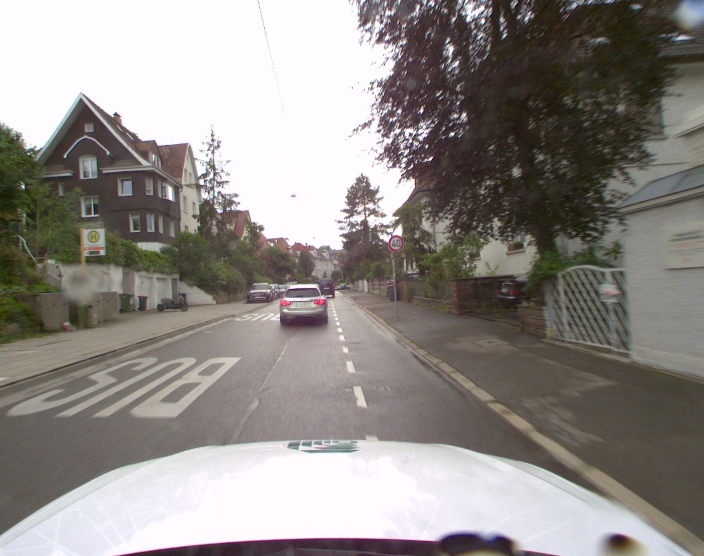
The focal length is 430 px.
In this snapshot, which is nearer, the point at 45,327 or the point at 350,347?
the point at 350,347

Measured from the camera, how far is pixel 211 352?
30.1ft

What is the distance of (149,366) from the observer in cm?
759

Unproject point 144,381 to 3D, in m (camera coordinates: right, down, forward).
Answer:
(-3.17, 1.55, 6.26)

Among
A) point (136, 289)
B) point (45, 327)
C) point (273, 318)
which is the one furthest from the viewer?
point (136, 289)

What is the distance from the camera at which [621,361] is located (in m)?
6.34

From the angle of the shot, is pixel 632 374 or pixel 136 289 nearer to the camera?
pixel 632 374

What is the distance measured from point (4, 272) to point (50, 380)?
9.27 m

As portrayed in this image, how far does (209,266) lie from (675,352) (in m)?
32.0

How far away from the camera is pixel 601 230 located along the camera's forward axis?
8747 millimetres

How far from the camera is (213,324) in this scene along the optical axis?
15152mm

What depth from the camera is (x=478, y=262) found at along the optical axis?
21.0 meters

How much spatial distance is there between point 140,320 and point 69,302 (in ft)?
8.70

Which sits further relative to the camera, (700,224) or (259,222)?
(259,222)

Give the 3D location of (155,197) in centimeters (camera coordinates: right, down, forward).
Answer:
(-1662, -663, 3472)

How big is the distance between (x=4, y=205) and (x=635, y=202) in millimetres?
16283

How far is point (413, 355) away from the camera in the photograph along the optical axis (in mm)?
8386

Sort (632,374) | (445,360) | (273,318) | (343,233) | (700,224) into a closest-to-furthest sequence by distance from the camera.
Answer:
1. (700,224)
2. (632,374)
3. (445,360)
4. (273,318)
5. (343,233)

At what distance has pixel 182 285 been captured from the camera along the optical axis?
33306mm

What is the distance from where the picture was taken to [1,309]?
35.4 ft

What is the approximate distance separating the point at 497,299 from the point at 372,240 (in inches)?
2156

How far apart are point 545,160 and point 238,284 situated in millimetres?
34020

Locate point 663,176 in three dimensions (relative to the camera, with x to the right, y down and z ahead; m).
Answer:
(3.94, -1.27, 5.84)
